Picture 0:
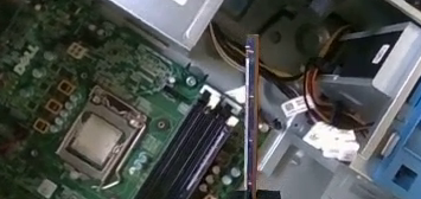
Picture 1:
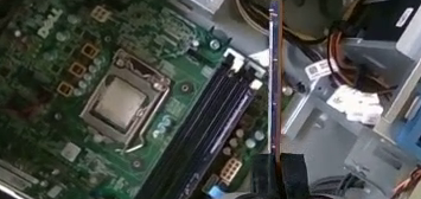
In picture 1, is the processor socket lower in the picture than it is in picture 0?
no

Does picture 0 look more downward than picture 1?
no

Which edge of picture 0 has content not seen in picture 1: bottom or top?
top

